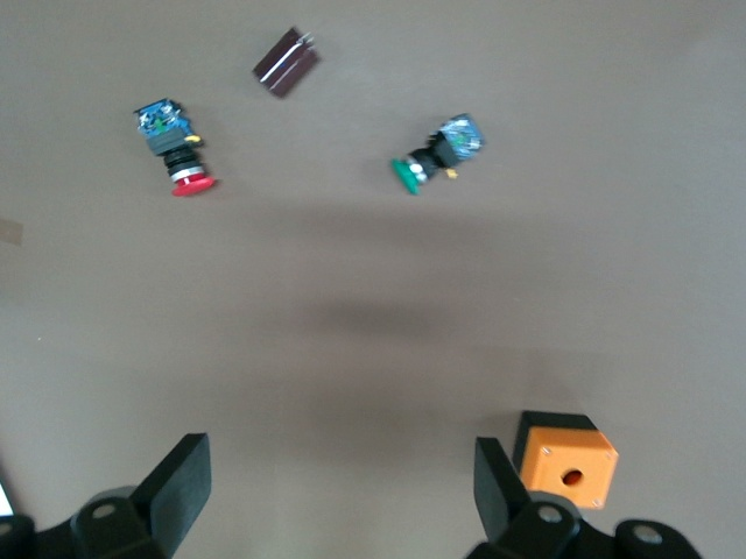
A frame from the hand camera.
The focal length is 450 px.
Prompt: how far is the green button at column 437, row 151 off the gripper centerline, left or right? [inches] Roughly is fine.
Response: 3 in to the right

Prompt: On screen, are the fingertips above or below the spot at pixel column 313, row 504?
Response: above

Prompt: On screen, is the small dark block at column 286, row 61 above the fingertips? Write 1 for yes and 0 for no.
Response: 1

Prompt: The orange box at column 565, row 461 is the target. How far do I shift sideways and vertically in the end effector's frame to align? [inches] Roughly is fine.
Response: 8 in to the right, then 6 in down

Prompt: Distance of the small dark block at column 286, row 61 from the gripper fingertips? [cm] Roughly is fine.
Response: 33 cm

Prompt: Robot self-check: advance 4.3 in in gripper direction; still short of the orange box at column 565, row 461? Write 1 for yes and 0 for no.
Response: 1

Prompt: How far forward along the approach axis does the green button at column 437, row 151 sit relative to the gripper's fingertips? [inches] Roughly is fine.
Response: 10 in

